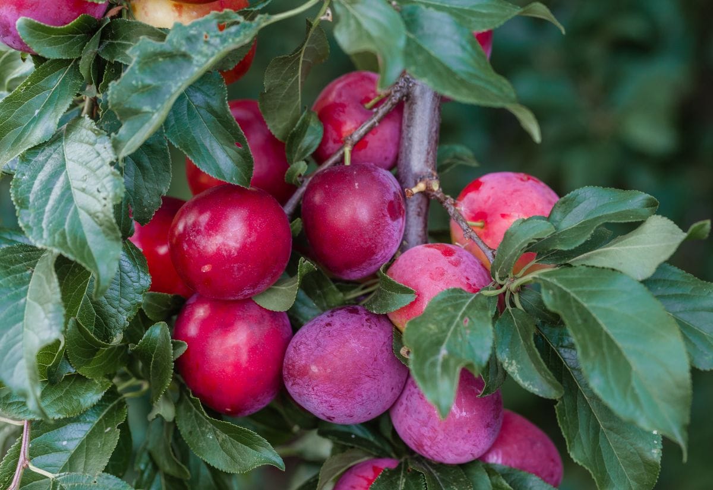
Before I pick it up, is the plum near (343, 366) wider than 0.02 m? True or false?
true
Work out how far the green leaf near (624, 345) is from the camera's viewpoint. Reply in plain English.
The green leaf near (624, 345) sits 0.302 m from the camera.
How wide is the thin twig near (353, 138) where the fingers would close on it? Reply in plain English.
From the image, the width of the thin twig near (353, 138) is estimated at 0.004 m.
From this vantage point, how far off is the plum near (343, 366)? Reply in plain English.
Relative to the camera, the plum near (343, 366) sits at a depth of 0.361 m.
From the camera, how far is the thin twig near (353, 138)? Reply in plain English.
The camera is separated from the thin twig near (353, 138) by 0.389 m.
Distance, the thin twig near (353, 138) to the plum near (343, 366)? Reply in plain English.
The Euclidean distance from the thin twig near (353, 138) to the plum near (343, 366) measures 0.090 m.
